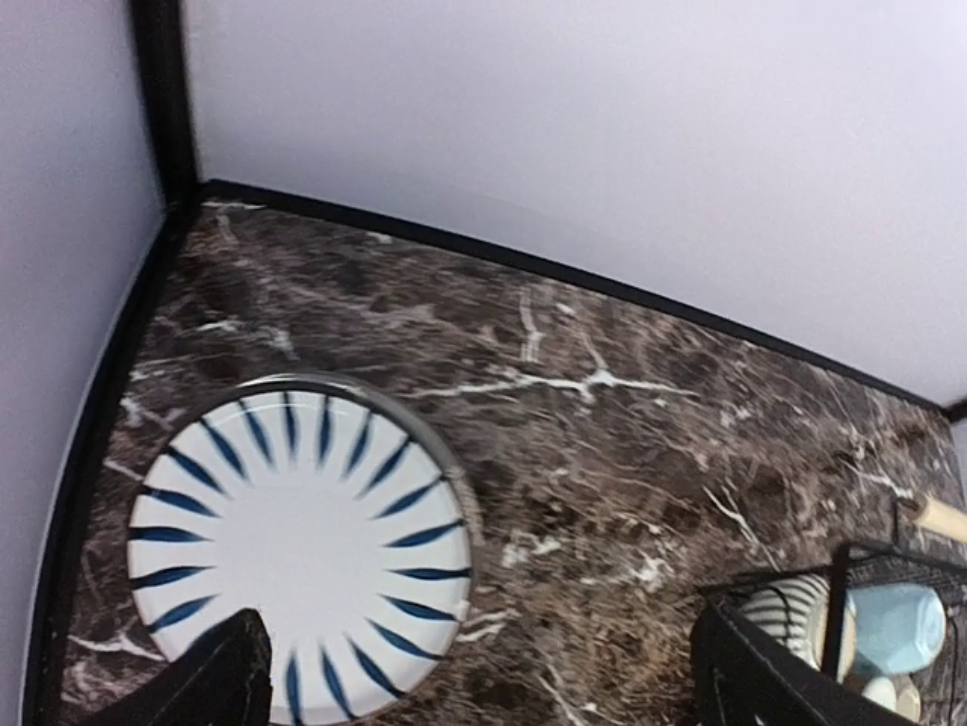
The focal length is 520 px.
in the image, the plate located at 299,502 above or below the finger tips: above
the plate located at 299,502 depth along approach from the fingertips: 17.1 cm
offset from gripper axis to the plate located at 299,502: left: 10.6 cm, then down: 10.7 cm
